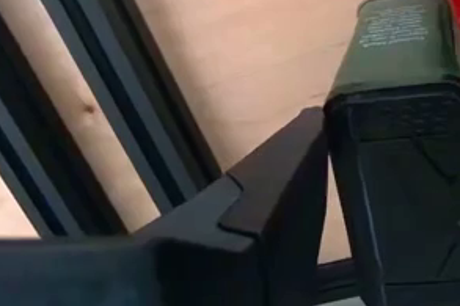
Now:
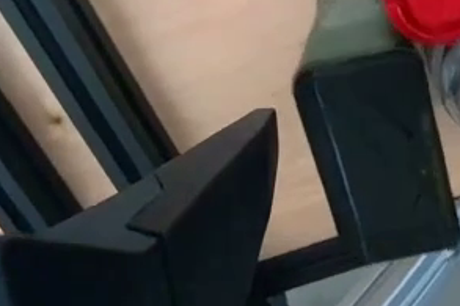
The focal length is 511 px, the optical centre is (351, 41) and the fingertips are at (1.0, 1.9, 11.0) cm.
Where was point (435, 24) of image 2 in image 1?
out of view
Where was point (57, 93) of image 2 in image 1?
[90, 81]
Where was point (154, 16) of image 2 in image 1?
[193, 6]
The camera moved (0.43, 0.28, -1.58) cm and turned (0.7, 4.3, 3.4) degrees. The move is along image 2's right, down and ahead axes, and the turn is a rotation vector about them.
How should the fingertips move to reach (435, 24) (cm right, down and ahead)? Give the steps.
In image 1: out of view, so can't triangulate
Estimated depth ≈ 11.5 cm
Right of the camera = (x − centre x) × depth ÷ focal length = (435 − 351) × 11.5 ÷ 511 = 1.9 cm
Down from the camera = (y − centre y) × depth ÷ focal length = (24 − 41) × 11.5 ÷ 511 = -0.4 cm
Offset = (right, down, depth) − fingertips = (1.9, -0.4, 11.5) − (1.0, 1.9, 11.0) = (0.9, -2.3, 0.5) cm
Between the fingers? no
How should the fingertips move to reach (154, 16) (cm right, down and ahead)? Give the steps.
In image 1: (193, 6)
Lens distortion: small
With the camera's turn undone = (193, 6) rotated by (-0.7, -4.3, -3.4) degrees = (148, 22)
Parallax in x = 148 − 154 = -6 px, too small to triangulate
Estimated depth ≈ 20.1 cm
Right of the camera = (x − centre x) × depth ÷ focal length = (154 − 351) × 20.1 ÷ 511 = -7.7 cm
Down from the camera = (y − centre y) × depth ÷ focal length = (16 − 41) × 20.1 ÷ 511 = -1.0 cm
Offset = (right, down, depth) − fingertips = (-7.7, -1.0, 20.1) − (1.0, 1.9, 11.0) = (-8.7, -2.9, 9.1) cm
Between the fingers? no
